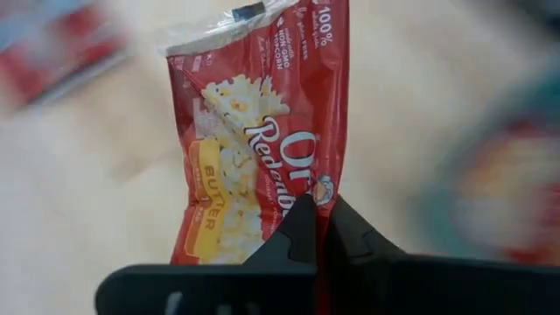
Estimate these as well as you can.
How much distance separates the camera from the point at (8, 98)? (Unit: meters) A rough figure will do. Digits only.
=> 0.25
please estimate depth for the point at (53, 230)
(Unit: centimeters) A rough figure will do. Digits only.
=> 23
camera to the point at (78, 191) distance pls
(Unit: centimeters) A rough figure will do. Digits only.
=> 24
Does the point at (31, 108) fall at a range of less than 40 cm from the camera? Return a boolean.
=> true
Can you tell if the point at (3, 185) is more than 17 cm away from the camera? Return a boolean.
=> true
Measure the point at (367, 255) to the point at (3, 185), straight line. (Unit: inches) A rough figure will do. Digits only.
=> 12
